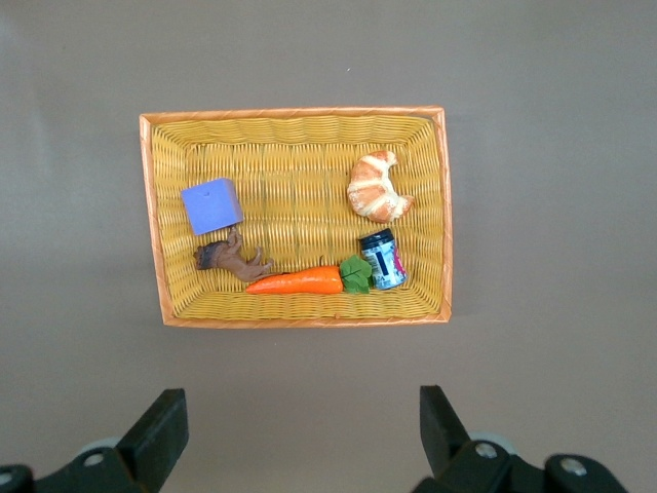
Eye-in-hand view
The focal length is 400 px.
distance between the yellow basket near (154, 216) and the point at (636, 217) - 67.8 centimetres
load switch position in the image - not found
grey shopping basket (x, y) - not visible
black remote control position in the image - not visible
depth at the point at (508, 96) - 56.0 centimetres
